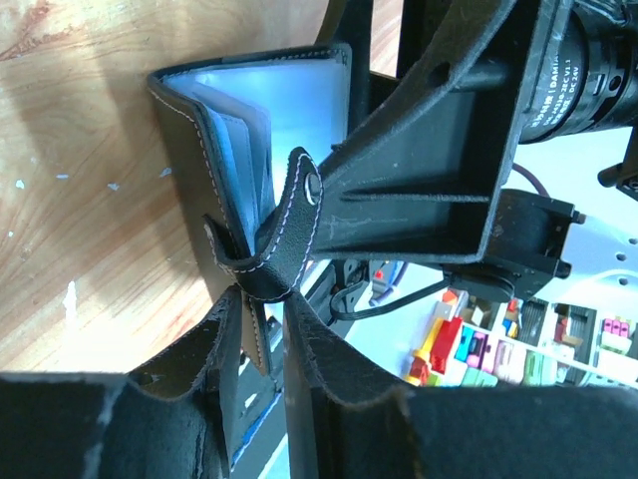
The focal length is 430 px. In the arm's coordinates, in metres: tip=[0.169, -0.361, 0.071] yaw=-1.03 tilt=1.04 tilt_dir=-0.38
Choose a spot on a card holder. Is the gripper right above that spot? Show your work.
Card holder: at (245, 172)
Spot straight below the gripper: (142, 253)
Offset right in the picture ≈ -0.010 m (as if seen from straight overhead; perspective puts the point's pixel right of the landing spot)
Offset up in the picture ≈ 0.043 m
Picture right, in the arm's axes = (cos(yaw), sin(yaw)) = (cos(-1.03), sin(-1.03)) = (0.515, -0.857)
Picture up, in the arm's axes = (-sin(yaw), cos(yaw)) = (0.857, 0.515)
Move = offset right × picture right + offset up × picture up = -0.010 × (0.515, -0.857) + 0.043 × (0.857, 0.515) = (0.032, 0.031) m
Goal = tip + move = (0.169, -0.361) + (0.032, 0.031) = (0.201, -0.330) m
Distance to move = √(0.032² + 0.031²) = 0.045 m
Lined up (within 0.02 m)? 0.045 ≥ 0.02, so no
